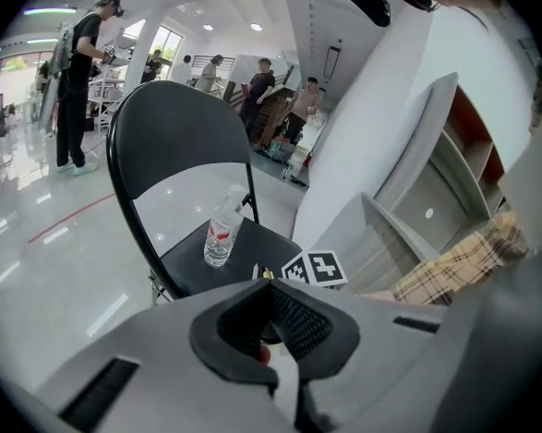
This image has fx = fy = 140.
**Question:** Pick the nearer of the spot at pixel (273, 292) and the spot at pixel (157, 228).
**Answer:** spot at pixel (273, 292)

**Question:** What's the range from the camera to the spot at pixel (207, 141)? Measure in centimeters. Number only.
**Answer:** 29.6

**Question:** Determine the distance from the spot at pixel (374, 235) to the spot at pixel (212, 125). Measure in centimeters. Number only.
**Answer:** 62.9

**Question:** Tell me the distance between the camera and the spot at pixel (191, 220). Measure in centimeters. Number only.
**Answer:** 105.3

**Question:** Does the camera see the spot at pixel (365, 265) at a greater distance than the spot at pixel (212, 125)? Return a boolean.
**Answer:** true

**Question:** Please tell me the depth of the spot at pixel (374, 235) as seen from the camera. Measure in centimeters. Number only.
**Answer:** 44.7

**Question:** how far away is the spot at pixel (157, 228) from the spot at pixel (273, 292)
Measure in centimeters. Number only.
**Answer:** 113.3

